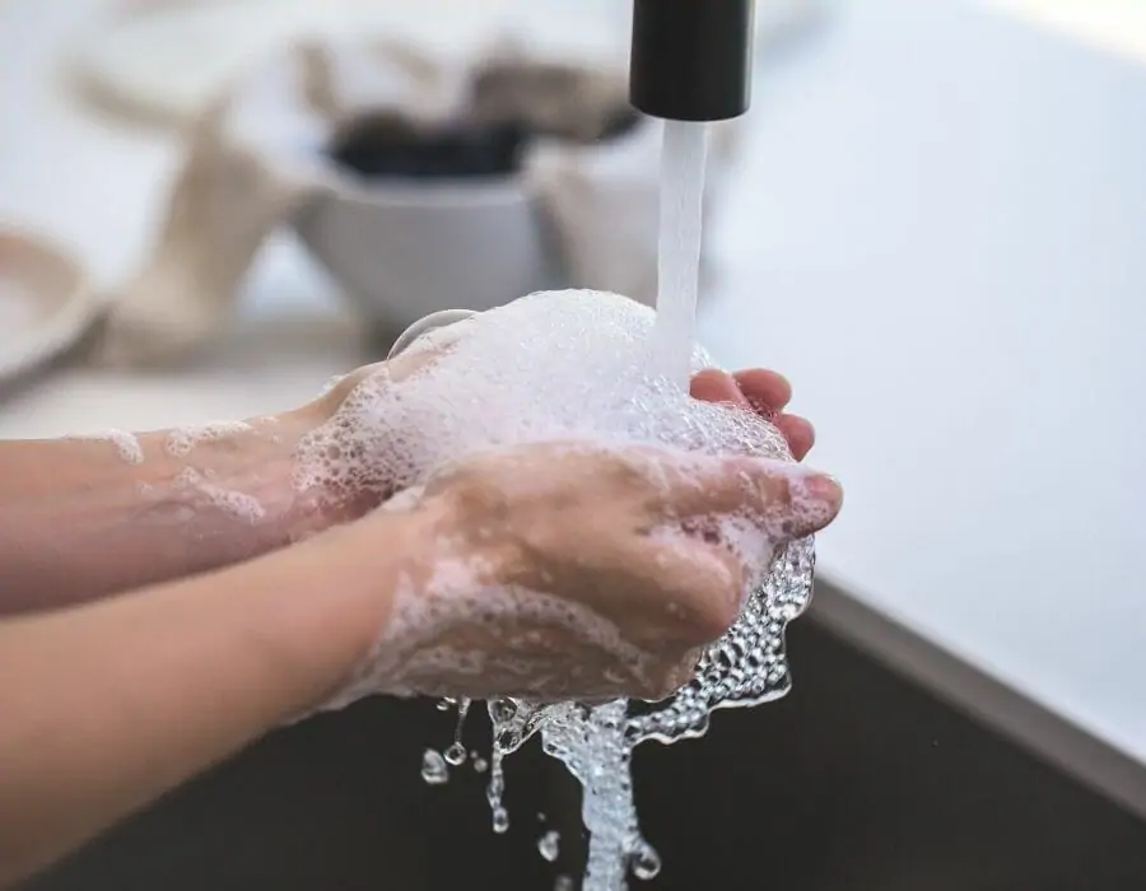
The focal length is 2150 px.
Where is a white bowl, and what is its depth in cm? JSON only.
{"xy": [428, 245], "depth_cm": 104.5}
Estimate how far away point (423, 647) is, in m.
0.731
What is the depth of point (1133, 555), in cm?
101.0
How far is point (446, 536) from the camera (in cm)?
74.0
